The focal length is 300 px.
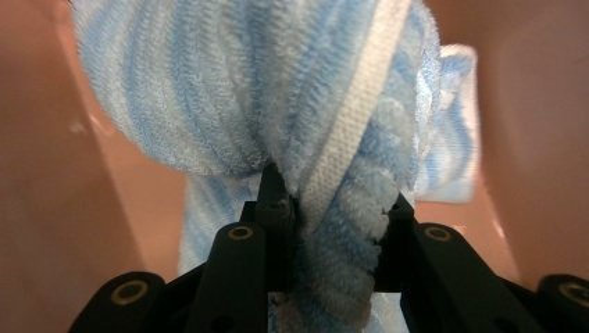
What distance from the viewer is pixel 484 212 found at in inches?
6.50

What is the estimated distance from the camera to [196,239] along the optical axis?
0.470 ft

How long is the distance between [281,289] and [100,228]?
109 millimetres

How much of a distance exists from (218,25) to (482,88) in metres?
0.15

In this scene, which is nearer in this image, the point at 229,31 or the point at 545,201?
the point at 229,31

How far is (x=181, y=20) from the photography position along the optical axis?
0.09 m

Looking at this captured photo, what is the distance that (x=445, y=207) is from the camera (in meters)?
0.17

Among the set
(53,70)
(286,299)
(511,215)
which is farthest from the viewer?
(511,215)

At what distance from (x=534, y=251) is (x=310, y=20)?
17.6 cm

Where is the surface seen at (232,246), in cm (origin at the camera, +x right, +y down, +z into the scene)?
(-1.4, 1.7, 6.6)

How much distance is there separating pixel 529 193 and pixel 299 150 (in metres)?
0.15

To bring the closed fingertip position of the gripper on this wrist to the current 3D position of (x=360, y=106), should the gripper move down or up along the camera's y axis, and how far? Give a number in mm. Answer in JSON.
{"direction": "up", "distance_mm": 22}

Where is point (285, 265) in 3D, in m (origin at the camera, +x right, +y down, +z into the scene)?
(-0.002, 0.025, 0.077)

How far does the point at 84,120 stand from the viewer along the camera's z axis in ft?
0.49

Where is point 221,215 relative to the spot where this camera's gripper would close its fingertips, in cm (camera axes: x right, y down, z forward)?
(-4.2, 1.5, 2.2)

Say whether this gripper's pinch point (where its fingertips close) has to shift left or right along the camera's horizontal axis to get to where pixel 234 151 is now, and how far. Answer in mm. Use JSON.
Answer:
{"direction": "left", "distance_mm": 29}

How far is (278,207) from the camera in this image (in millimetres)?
78

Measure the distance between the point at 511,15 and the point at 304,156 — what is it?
0.501 feet

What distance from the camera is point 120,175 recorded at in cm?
15.3

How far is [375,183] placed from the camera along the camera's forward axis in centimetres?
7.4

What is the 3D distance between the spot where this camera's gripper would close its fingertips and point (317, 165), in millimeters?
38

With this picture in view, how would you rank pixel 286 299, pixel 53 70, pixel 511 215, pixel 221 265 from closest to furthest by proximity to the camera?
1. pixel 221 265
2. pixel 286 299
3. pixel 53 70
4. pixel 511 215

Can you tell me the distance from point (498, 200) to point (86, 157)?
214mm

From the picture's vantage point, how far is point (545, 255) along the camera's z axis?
0.16m

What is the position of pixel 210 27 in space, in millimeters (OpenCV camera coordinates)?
(-23, -38, 81)

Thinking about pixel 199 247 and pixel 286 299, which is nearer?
pixel 286 299
